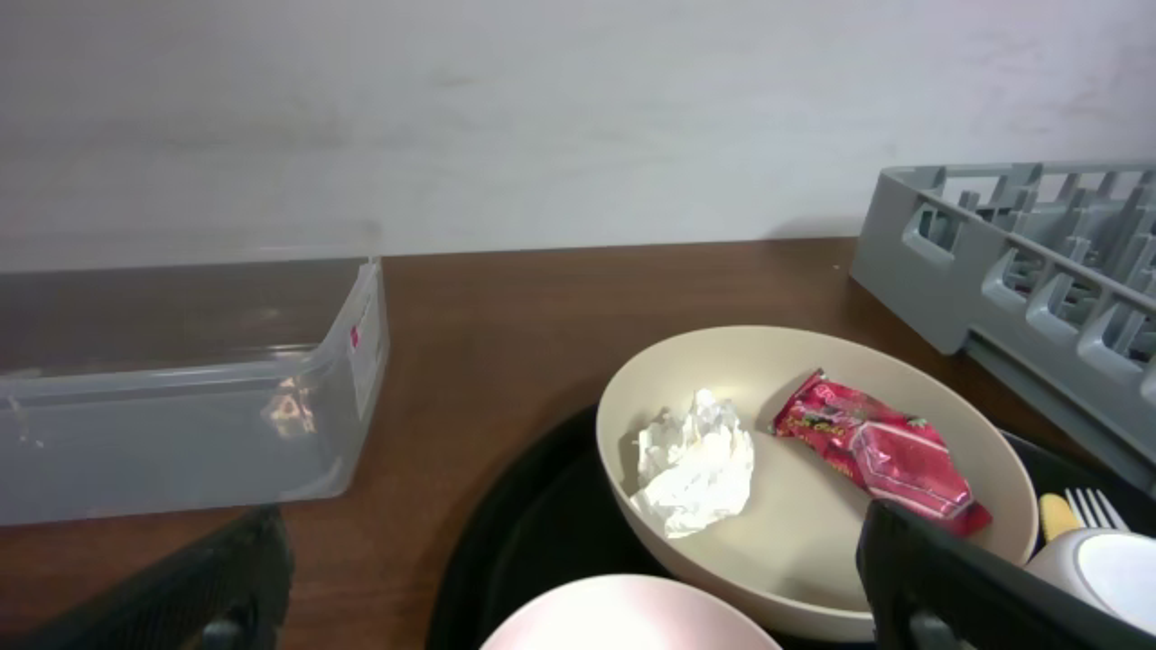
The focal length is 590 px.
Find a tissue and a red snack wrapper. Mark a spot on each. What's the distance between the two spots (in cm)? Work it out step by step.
Tissue: at (696, 448), depth ~ 29.3 cm
Red snack wrapper: at (876, 443), depth ~ 31.2 cm
Difference across the image ~ 10.1 cm
Depth difference = 31.2 - 29.3 = 1.9 cm
Straight-line distance = sqrt(difference across the image**2 + depth difference**2) = sqrt(10.1**2 + 1.9**2) = 10.3 cm
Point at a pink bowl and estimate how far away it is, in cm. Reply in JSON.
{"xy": [607, 612], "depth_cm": 22.4}
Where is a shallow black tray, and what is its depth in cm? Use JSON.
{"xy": [548, 535], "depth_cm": 29.9}
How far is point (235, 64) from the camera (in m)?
0.505
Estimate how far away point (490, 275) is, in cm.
57.5
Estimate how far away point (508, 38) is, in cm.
52.0
